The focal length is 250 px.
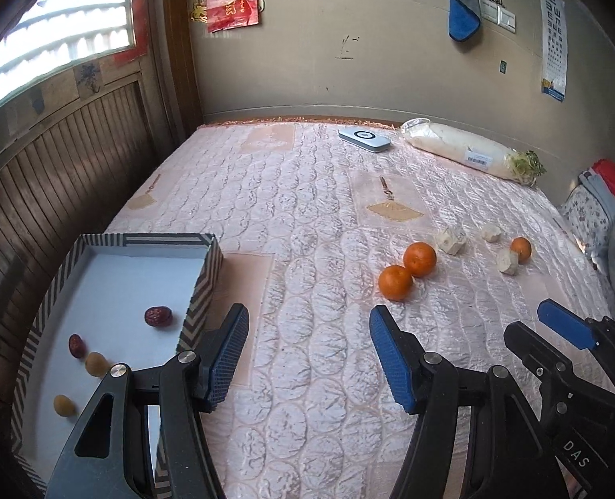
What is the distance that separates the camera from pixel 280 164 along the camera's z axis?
0.388 m

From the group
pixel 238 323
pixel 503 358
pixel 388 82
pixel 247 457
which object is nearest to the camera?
pixel 238 323

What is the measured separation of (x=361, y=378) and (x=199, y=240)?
19.5cm

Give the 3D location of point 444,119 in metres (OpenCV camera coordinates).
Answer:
(0.465, -0.446, 0.662)

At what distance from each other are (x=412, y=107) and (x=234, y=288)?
773mm

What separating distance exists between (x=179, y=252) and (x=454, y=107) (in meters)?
0.887

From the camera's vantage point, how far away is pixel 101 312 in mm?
196

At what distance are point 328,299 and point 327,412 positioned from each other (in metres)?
0.100

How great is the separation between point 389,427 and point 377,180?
322mm

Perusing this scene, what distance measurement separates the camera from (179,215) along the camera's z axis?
0.998 feet

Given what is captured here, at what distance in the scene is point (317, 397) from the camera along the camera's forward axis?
0.522ft

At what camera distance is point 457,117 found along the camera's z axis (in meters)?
0.647

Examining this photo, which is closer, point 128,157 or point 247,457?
point 247,457

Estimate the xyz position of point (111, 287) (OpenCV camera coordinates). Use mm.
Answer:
(-228, 44, 218)

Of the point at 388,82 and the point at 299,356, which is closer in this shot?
the point at 299,356

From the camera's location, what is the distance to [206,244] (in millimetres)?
233

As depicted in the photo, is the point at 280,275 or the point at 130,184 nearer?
the point at 280,275

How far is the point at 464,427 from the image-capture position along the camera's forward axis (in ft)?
0.420

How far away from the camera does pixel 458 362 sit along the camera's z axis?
0.168m

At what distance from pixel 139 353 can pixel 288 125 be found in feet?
1.701

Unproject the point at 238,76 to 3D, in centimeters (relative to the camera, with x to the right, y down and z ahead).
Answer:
(-21.1, -53.5, 60.5)

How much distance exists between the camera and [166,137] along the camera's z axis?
0.580 meters

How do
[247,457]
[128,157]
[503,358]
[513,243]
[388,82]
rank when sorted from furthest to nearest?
[388,82], [128,157], [513,243], [503,358], [247,457]
